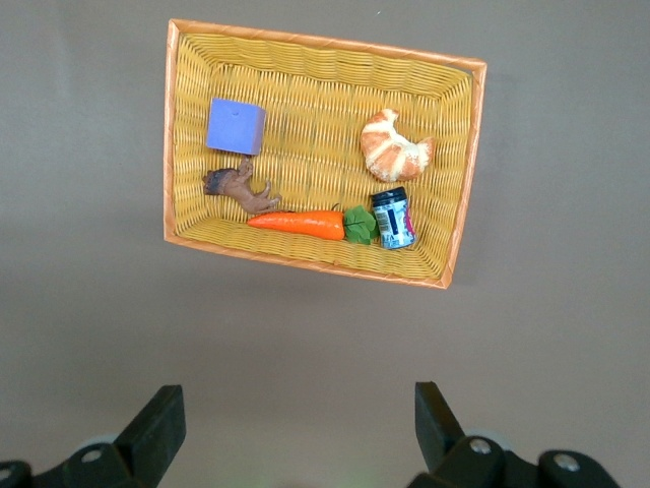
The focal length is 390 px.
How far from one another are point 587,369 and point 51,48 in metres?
0.92

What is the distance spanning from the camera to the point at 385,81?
1.693 feet

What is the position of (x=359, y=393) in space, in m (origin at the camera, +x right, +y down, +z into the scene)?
(0.050, 0.236, 0.623)

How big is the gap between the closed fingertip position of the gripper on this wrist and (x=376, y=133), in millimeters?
415

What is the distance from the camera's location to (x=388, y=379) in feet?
2.02

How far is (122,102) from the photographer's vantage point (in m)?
0.57

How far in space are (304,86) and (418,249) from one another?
277mm

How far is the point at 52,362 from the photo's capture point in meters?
0.66

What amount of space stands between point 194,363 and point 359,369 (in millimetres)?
266

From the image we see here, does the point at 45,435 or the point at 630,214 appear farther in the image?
the point at 45,435

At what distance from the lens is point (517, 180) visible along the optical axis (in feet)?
1.79

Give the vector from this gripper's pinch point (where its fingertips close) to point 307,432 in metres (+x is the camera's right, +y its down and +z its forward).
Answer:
(-0.023, 0.248, 0.480)

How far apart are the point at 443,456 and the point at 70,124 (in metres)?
0.67

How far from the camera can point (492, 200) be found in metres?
0.55

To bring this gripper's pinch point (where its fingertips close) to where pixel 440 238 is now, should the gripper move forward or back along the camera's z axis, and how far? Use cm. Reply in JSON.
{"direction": "forward", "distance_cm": 35.9}

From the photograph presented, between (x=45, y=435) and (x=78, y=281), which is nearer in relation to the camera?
(x=78, y=281)

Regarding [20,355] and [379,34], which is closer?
[379,34]

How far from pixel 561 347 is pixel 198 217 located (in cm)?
57.2

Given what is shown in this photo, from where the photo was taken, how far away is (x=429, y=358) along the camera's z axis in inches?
23.79

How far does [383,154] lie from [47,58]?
507 mm

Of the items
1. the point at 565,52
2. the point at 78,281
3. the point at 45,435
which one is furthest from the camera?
the point at 45,435

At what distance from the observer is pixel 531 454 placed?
622mm

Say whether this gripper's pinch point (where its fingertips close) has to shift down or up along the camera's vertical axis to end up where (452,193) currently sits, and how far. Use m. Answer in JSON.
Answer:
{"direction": "up", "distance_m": 0.127}

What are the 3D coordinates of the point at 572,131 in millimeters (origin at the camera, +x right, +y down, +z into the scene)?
(331, -154, 527)

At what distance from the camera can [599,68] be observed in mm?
510

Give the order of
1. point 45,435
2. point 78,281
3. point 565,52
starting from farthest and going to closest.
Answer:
point 45,435
point 78,281
point 565,52

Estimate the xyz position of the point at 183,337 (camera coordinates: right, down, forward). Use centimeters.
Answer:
(-23.2, 14.7, 62.9)
